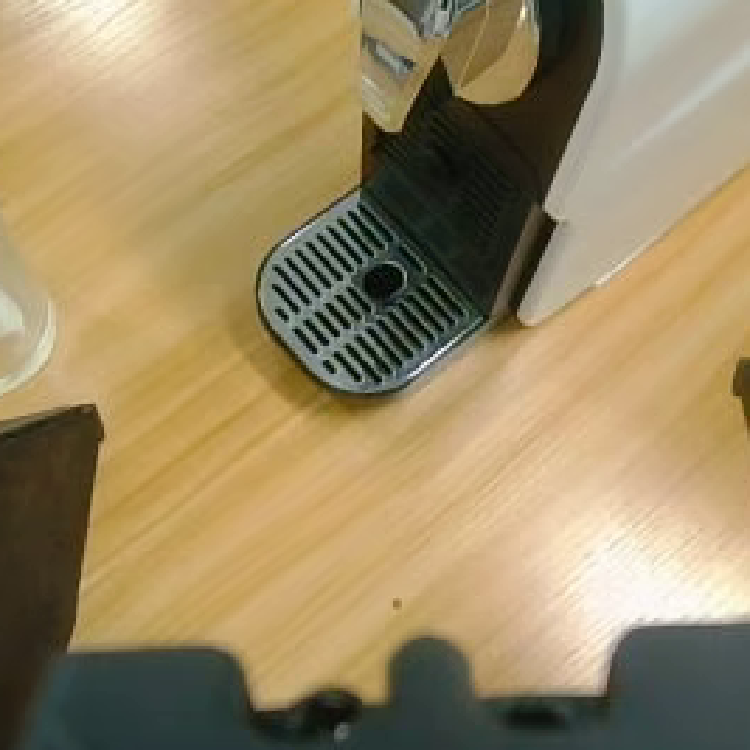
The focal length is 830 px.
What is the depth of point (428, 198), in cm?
32.8
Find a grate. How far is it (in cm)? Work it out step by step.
Pixel: (358, 301)
Edges: (289, 235), (422, 369)
Size in pixels = sqrt((422 - 289)^2 + (369 - 235)^2) = 189 px
True size ≈ 8.2 cm
Depth = focal length * true size / size in pixels = 830 * 8.2 / 189 = 36.0 cm
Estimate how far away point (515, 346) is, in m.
0.384
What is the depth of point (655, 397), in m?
0.383
